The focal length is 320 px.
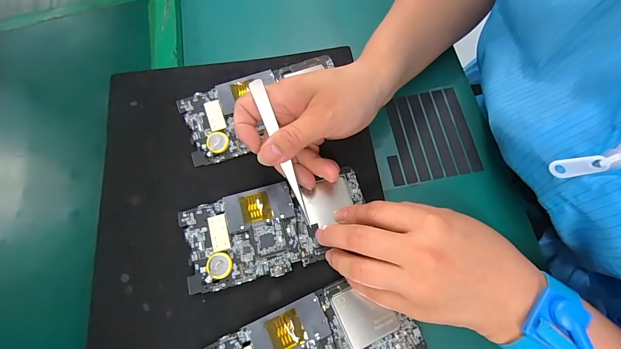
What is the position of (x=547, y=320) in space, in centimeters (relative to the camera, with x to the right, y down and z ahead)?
(14.0, 8.6, 19.0)

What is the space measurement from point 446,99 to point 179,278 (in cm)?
30.0

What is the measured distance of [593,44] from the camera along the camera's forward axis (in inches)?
7.28

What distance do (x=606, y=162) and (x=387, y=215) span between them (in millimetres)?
120

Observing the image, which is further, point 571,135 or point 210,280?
point 210,280

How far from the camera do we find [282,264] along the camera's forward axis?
26.3 centimetres

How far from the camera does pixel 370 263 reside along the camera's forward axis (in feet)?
0.71

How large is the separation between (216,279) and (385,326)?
13.6 cm

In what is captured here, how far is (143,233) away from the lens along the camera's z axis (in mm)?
279

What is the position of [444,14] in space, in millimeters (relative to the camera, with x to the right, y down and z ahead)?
(116, -139, 279)

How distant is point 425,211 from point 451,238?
27 millimetres

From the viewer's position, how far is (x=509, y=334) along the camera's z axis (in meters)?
0.20

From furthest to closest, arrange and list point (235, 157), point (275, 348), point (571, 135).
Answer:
1. point (235, 157)
2. point (275, 348)
3. point (571, 135)

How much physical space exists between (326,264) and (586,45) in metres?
0.22

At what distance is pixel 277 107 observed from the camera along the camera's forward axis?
0.25m

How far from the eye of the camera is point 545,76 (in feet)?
0.70

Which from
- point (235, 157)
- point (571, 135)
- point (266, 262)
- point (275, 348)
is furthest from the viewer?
point (235, 157)

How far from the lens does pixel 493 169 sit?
297 millimetres

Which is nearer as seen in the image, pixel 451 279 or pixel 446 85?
pixel 451 279

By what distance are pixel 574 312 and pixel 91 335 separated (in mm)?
324

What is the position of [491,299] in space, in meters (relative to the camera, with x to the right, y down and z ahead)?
(0.114, 0.079, 0.201)

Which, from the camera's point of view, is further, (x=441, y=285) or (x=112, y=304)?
(x=112, y=304)

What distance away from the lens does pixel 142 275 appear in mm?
264
